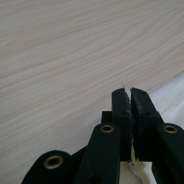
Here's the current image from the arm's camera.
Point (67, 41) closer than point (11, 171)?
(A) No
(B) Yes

(A) No

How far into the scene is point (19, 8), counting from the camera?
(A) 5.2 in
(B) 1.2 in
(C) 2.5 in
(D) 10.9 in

(D) 10.9 in

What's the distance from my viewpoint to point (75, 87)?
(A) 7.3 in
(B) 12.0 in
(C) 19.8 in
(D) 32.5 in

(A) 7.3 in

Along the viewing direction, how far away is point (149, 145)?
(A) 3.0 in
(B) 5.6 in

(A) 3.0 in

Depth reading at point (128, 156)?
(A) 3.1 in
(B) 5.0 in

(A) 3.1 in

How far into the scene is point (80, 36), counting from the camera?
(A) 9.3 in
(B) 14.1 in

(A) 9.3 in

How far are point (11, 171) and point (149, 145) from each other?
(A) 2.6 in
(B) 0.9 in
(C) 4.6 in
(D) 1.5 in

(C) 4.6 in

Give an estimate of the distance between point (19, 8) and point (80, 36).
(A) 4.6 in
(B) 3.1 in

(A) 4.6 in

